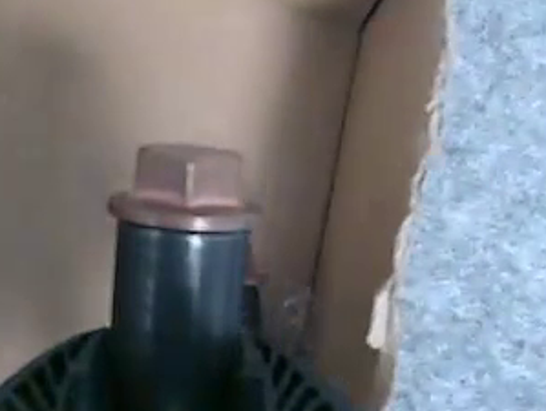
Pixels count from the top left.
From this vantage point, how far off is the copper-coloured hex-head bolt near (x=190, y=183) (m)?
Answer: 0.106
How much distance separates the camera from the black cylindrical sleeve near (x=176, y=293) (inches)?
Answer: 4.2
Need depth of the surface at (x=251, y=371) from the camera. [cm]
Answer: 11.3
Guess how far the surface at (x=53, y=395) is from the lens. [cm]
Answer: 10.3
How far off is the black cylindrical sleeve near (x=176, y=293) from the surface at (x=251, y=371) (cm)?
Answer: 1.6
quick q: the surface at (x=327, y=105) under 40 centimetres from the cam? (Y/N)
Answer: Y
